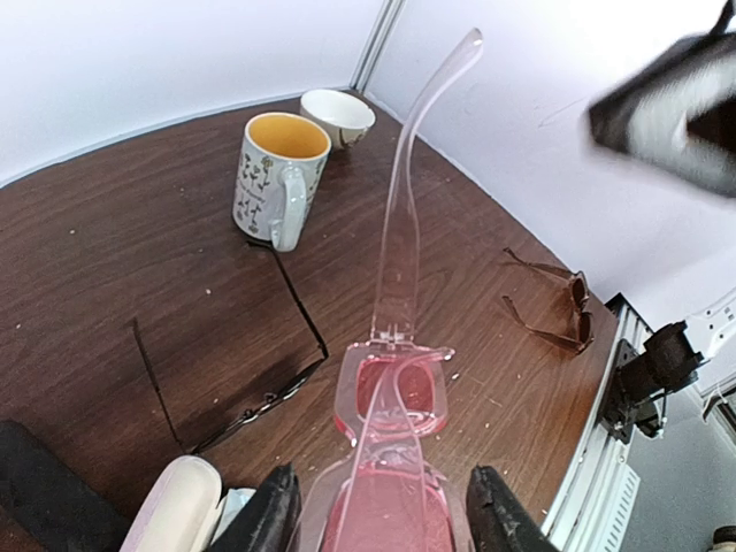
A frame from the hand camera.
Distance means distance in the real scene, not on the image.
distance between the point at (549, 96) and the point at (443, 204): 28.3 centimetres
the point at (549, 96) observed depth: 57.7 centimetres
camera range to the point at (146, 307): 32.2 centimetres
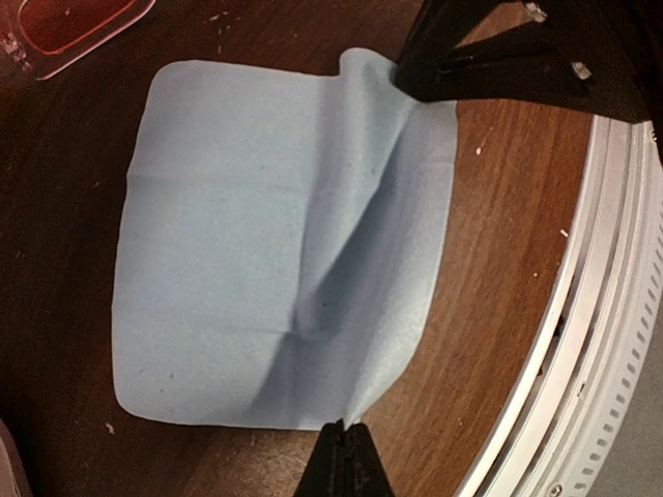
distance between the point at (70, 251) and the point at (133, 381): 5.3 centimetres
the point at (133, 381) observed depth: 10.6 centimetres
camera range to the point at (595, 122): 17.7 centimetres
